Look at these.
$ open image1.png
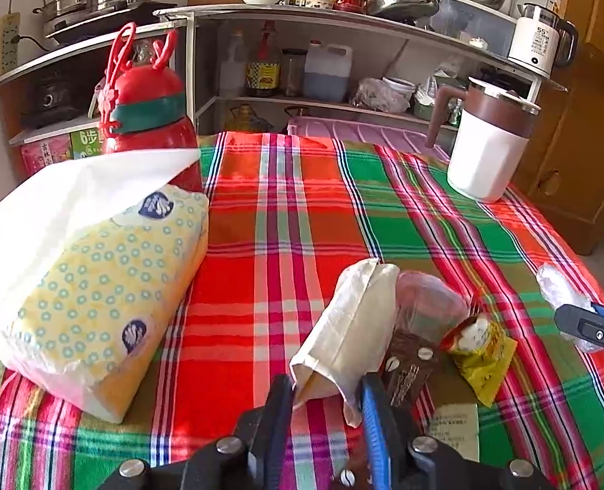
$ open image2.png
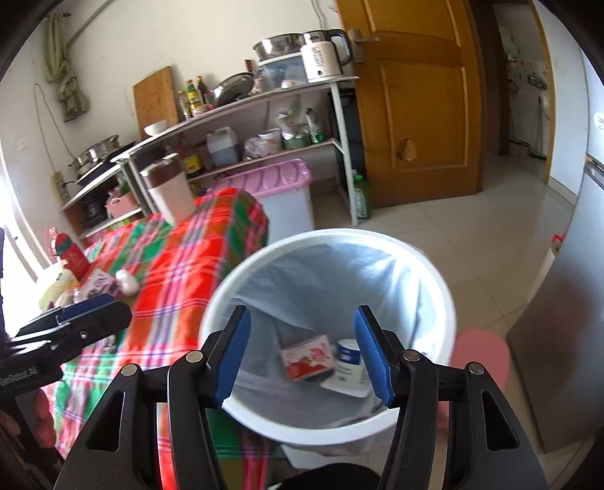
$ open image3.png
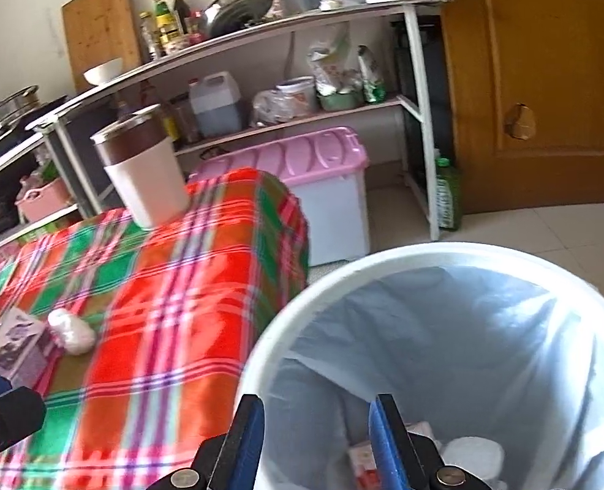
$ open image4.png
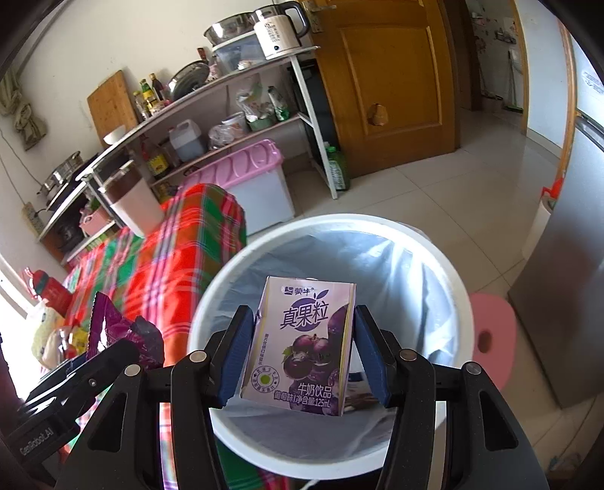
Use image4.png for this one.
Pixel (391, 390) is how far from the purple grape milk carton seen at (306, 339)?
5.2 centimeters.
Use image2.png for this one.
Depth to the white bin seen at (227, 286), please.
25.3 centimeters.
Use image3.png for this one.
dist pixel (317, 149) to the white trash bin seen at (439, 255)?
86.8 centimeters.
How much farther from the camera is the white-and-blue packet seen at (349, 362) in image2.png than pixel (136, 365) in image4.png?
20.9 centimeters.
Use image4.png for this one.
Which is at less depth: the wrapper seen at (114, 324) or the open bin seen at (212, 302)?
The wrapper.
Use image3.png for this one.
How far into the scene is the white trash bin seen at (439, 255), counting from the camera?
26.8 centimeters.
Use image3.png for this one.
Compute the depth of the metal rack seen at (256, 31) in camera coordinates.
81.4 centimeters.
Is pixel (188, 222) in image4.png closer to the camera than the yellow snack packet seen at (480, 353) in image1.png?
No.
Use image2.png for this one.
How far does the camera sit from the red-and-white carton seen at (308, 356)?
30.0 centimeters.
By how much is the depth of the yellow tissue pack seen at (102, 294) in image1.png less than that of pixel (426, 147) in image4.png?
97.0 centimeters.
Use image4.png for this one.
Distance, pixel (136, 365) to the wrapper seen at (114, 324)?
7.2 centimeters.
